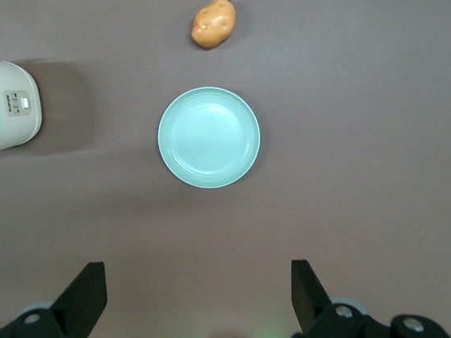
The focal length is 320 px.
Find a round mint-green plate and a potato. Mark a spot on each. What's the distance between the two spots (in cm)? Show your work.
Round mint-green plate: at (208, 137), depth ≈ 62.1 cm
Potato: at (214, 24), depth ≈ 54.7 cm
Difference in the image plane ≈ 19.6 cm
Depth difference = 62.1 − 54.7 = 7.4 cm
Straight-line distance = √(difference in the image plane² + depth difference²) = √(19.6² + 7.4²) = 21.0 cm
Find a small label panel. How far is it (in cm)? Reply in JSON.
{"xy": [21, 103], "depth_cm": 54.3}
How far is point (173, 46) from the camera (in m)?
0.60
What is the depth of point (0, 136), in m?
0.50
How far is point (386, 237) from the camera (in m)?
0.66
